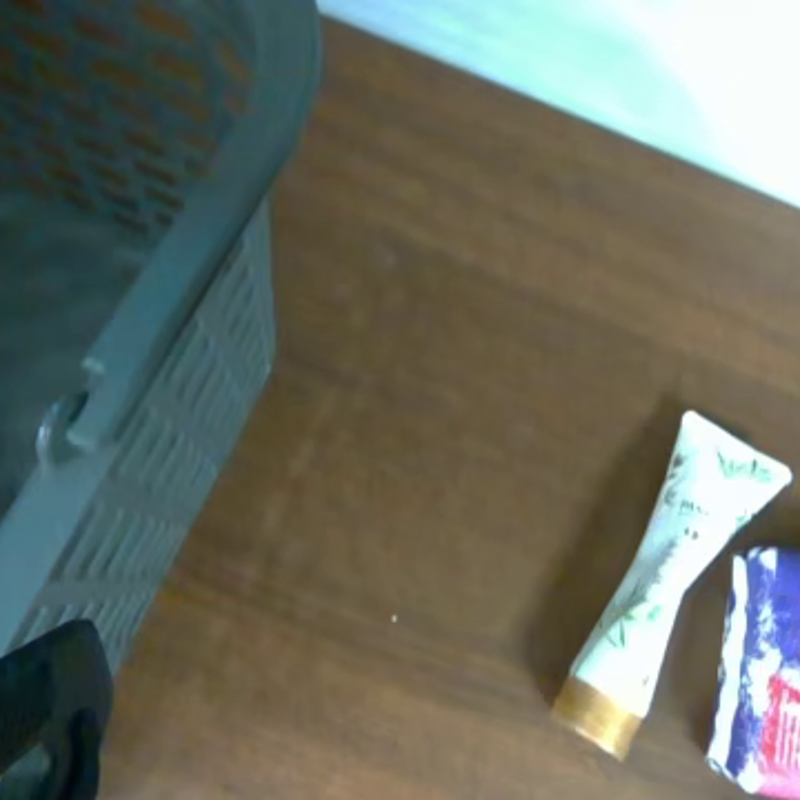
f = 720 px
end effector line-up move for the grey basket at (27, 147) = 25.2 centimeters left and 2.4 centimeters up
